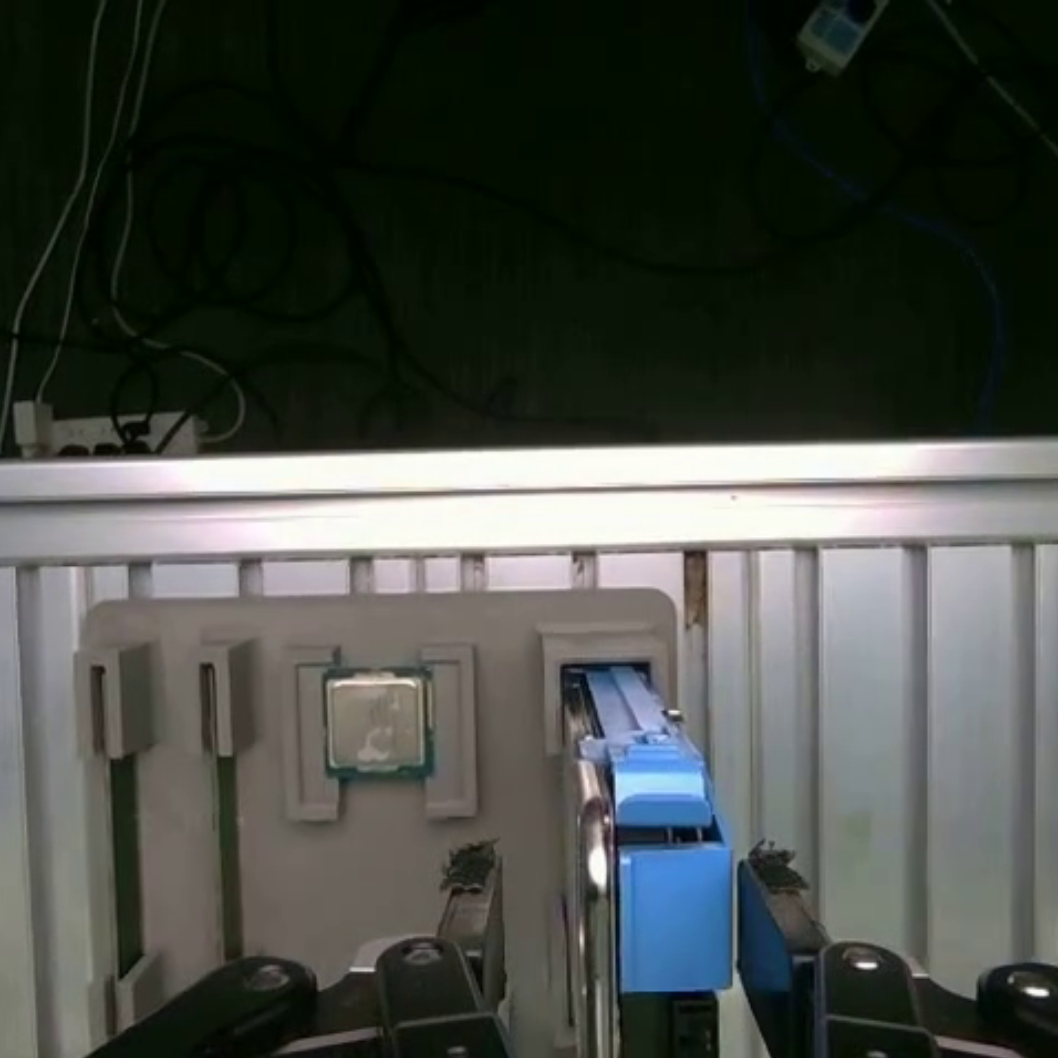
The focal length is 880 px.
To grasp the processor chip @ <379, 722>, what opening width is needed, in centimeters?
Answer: The processor chip @ <379, 722> is roughly 3.6cm across.
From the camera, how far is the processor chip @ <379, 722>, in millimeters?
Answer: The range from the camera to the processor chip @ <379, 722> is 294mm.
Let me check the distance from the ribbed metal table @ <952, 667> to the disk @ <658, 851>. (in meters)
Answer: The vector from the ribbed metal table @ <952, 667> to the disk @ <658, 851> has a length of 0.206m.
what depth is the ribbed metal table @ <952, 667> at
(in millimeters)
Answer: The camera is separated from the ribbed metal table @ <952, 667> by 317mm.
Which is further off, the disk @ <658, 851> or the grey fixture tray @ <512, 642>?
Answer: From the camera's viewpoint, the farther of the disk @ <658, 851> and the grey fixture tray @ <512, 642> is the grey fixture tray.
